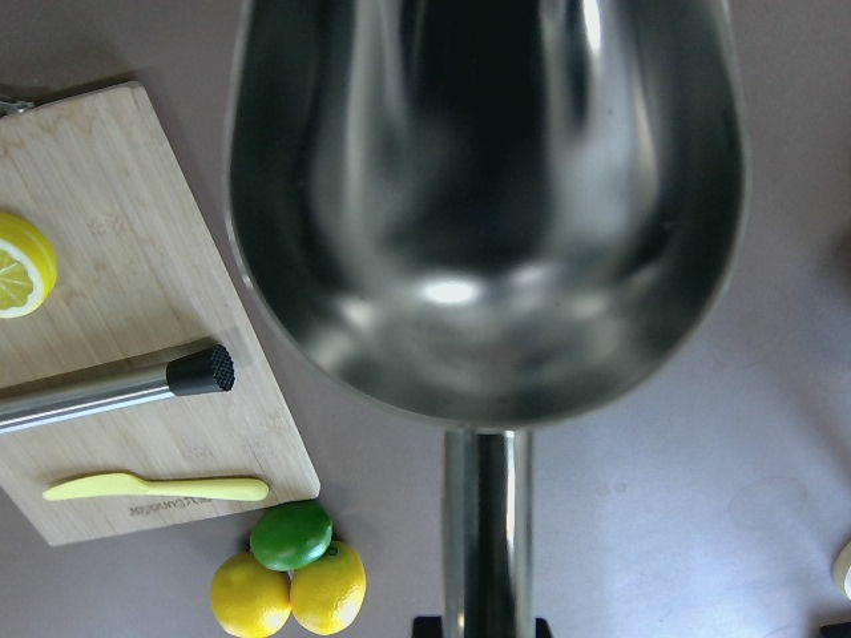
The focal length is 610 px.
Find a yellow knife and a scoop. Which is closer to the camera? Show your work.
Yellow knife: pixel (152, 491), depth ≈ 47.7 cm
Scoop: pixel (479, 198), depth ≈ 13.8 cm
Comparison: 13.8 < 47.7
Closer: scoop
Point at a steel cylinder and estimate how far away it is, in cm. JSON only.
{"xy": [93, 392], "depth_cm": 40.9}
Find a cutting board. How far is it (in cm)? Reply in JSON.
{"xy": [120, 266], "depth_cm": 38.7}
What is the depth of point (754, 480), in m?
0.532
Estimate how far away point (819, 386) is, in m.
0.480
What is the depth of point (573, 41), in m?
0.132
